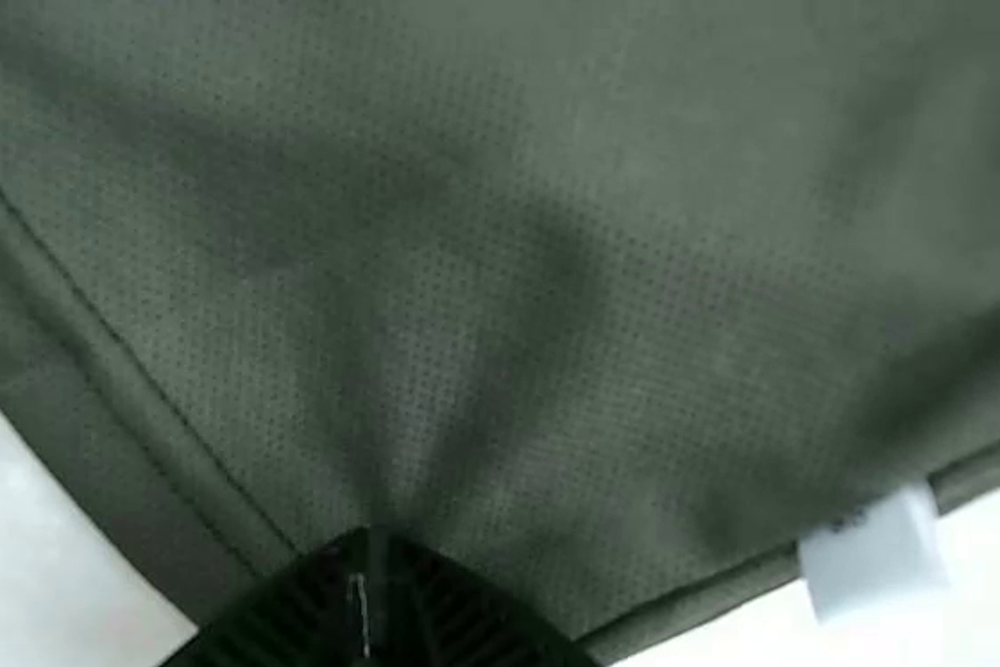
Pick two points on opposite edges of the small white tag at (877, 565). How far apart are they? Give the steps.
Real size ≈ 1.3 cm
Edge pixels: (860, 512), (888, 598)
Apparent size = √((888 − 860)² + (598 − 512)²) = 90 px
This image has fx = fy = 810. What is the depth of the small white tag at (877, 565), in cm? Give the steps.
Depth = focal length × real size ÷ apparent size = 810 × 1.3 ÷ 90 = 11.7 cm
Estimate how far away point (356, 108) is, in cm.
10.5
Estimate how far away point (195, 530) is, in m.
0.12
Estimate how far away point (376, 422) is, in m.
0.12
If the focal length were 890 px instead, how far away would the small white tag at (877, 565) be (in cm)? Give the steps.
Depth = focal length × real size ÷ apparent size = 890 × 1.3 ÷ 90 = 12.9 cm
